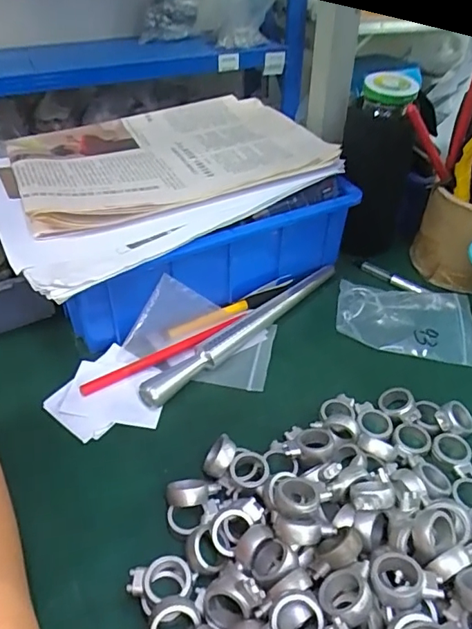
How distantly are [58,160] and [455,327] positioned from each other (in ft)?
1.347

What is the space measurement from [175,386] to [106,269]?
0.103m

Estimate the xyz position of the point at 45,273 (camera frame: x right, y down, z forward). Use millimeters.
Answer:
(-138, -30, 361)

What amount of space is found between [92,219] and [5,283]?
0.092 metres

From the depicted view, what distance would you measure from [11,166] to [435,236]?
420 millimetres

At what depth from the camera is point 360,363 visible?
413 millimetres

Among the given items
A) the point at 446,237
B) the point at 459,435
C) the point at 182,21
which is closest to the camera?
the point at 459,435

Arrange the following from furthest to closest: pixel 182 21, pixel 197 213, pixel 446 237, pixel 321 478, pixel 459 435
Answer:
pixel 182 21 > pixel 446 237 > pixel 197 213 > pixel 459 435 > pixel 321 478

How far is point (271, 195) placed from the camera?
43.3cm

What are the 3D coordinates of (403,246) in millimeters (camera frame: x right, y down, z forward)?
(181, -74, 540)

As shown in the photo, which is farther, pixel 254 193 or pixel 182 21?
pixel 182 21

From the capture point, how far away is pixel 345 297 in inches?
18.18

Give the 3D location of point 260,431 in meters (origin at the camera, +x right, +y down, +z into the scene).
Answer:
(0.018, 0.084, 0.357)

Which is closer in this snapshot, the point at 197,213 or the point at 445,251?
the point at 197,213

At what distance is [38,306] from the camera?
0.444 m

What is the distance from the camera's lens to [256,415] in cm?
37.1

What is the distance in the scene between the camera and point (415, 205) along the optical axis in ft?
1.695

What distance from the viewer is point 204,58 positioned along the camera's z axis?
1.784m

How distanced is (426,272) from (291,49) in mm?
1243

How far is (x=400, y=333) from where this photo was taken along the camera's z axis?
434 mm

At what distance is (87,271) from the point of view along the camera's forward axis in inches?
14.35

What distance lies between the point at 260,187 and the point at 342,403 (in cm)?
19.7

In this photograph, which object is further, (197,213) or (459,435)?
(197,213)
